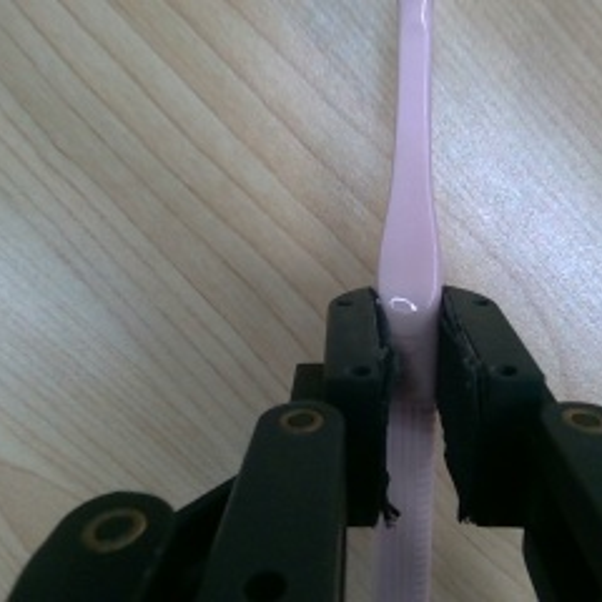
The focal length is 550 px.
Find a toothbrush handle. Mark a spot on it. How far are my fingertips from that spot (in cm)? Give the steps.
Where the fingertips would meet: pixel (403, 332), depth ≈ 11.2 cm
Toothbrush handle: pixel (410, 214), depth ≈ 9.9 cm
Forward = object depth − fingertip depth = 9.9 − 11.2 = -1.3 cm
Right of the fingertips ≈ 0.0 cm
Down from the fingertips ≈ -2.2 cm
Straight-line distance = √(forward² + right² + down²) = √((-1.3)² + 0.0² + (-2.2)²) = 2.6 cm
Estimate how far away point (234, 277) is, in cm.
14.0
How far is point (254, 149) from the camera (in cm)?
13.7
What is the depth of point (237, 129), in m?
0.137
